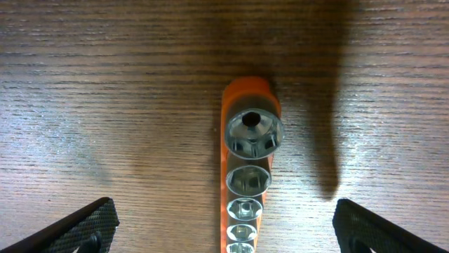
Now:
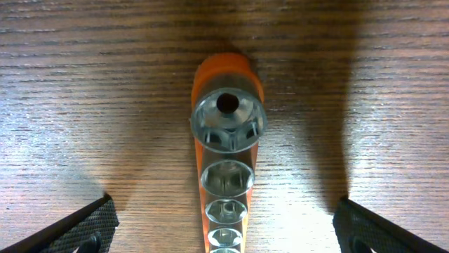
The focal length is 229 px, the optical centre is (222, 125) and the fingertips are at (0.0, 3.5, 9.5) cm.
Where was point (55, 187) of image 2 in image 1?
[92, 184]
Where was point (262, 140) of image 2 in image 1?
[277, 149]
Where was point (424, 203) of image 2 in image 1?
[423, 212]
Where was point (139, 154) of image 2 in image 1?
[169, 157]
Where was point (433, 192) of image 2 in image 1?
[430, 203]
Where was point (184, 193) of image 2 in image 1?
[205, 193]
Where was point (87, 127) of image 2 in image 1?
[127, 133]
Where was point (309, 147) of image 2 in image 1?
[317, 157]
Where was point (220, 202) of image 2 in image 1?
[239, 201]
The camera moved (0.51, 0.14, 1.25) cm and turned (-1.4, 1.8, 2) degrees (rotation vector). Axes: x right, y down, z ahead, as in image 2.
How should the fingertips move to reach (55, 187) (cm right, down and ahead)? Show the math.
Same point in image 1: (92, 184)
Lens distortion: small
Corrected for the turn = (92, 184) rotated by (1.4, -1.8, -2) degrees = (85, 184)
Parallax in x = 85 - 55 = 30 px
Pixels from centre = 85 - 222 = -137 px
Depth = (focal length * move right - pixels from centre * move ahead) / parallax = (229 * 0.51 - (-137) * 1.25) / 30 = (116.79 - (-171.25)) / 30 = 288.04 / 30 = 9.6 cm
Right of the camera = (x - centre x) * depth / focal length = (55 - 222) * 9.6 / 229 = -7.0 cm
Down from the camera = (y - centre y) * depth / focal length = (187 - 125) * 9.6 / 229 = 2.6 cm
Offset = (right, down, depth) - fingertips = (-7.0, 2.6, 9.6) - (0.0, 3.5, 9.5) = (-7.0, -0.9, 0.1) cm
Between the fingers? no
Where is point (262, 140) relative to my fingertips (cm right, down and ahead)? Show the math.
Same point in image 1: (277, 149)
Lens distortion: small
Corrected for the turn = (277, 149) rotated by (1.4, -1.8, -2) degrees = (270, 141)
Parallax in x = 270 - 262 = 8 px, too small to triangulate
Estimated depth: about 7.7 cm
Right of the camera = (x - centre x) * depth / focal length = (262 - 222) * 7.7 / 229 = 1.3 cm
Down from the camera = (y - centre y) * depth / focal length = (140 - 125) * 7.7 / 229 = 0.5 cm
Offset = (right, down, depth) - fingertips = (1.3, 0.5, 7.7) - (0.0, 3.5, 9.5) = (1.3, -3.0, -1.8) cm
Between the fingers? no
